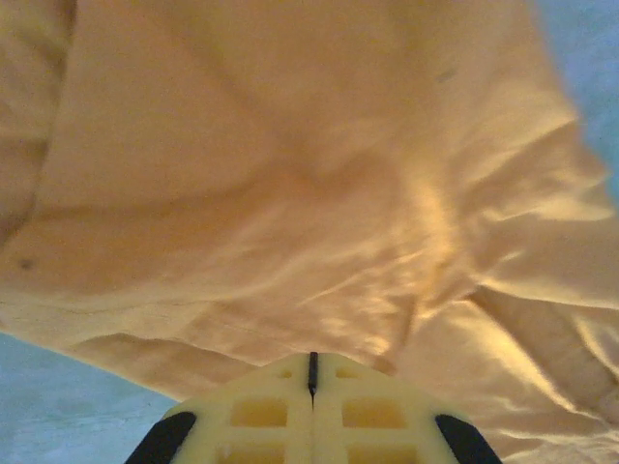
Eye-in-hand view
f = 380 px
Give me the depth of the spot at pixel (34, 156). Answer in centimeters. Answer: 11.3 centimeters
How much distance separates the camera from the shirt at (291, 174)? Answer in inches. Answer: 5.7 inches
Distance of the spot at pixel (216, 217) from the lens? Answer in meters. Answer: 0.141 meters
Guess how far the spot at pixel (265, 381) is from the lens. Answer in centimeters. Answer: 7.5 centimeters
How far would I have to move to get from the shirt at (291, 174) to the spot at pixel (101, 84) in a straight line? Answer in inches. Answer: 2.7 inches
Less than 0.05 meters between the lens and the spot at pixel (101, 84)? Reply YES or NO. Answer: NO
